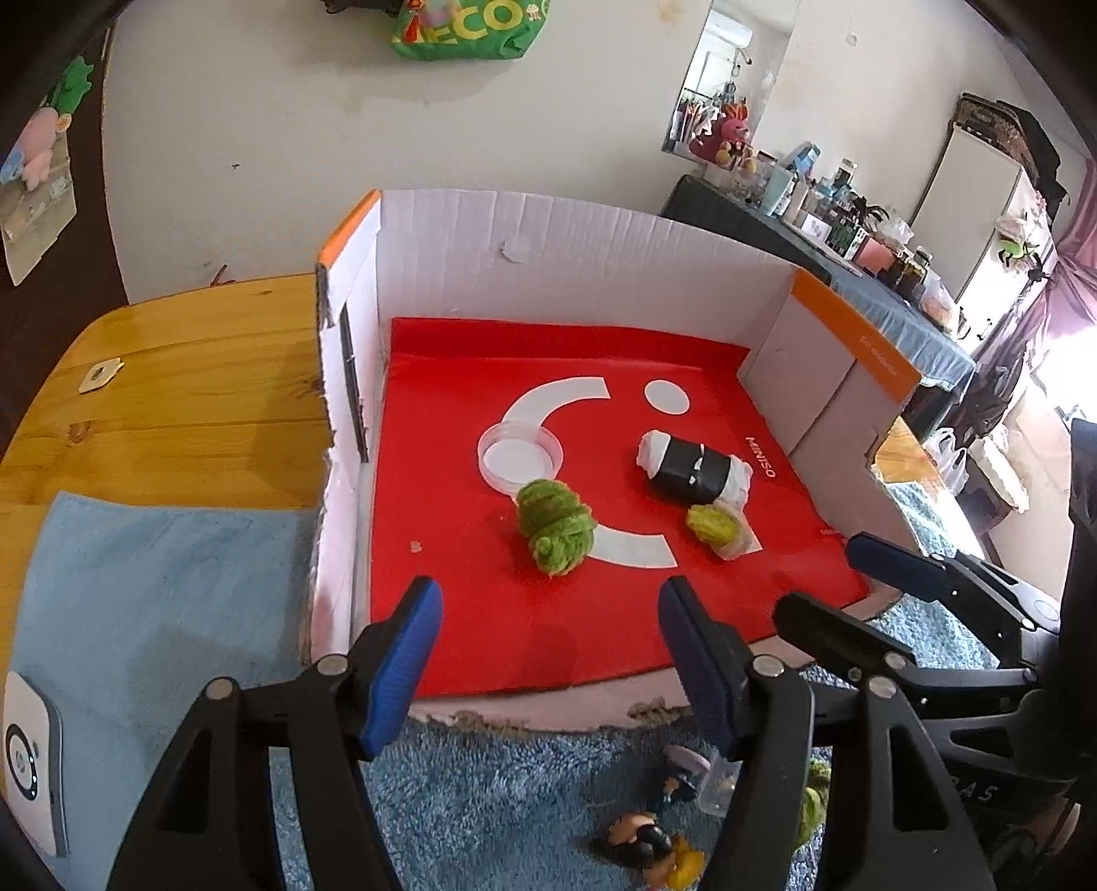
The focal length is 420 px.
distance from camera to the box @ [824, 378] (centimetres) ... 23.0
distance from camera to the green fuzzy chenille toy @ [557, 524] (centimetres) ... 16.3
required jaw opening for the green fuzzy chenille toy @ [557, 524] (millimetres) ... 28
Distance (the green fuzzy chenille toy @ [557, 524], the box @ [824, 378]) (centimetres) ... 20.8
